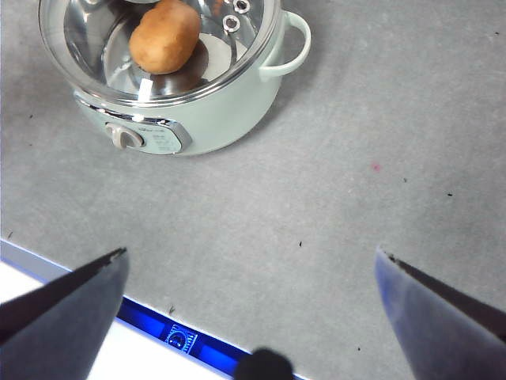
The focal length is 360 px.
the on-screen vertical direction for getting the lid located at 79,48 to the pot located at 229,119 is down
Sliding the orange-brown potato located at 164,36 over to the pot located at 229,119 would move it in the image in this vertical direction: down.
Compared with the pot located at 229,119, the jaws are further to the right in the image.
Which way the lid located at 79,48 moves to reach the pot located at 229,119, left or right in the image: right.
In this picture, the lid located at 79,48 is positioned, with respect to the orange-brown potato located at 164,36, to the left.
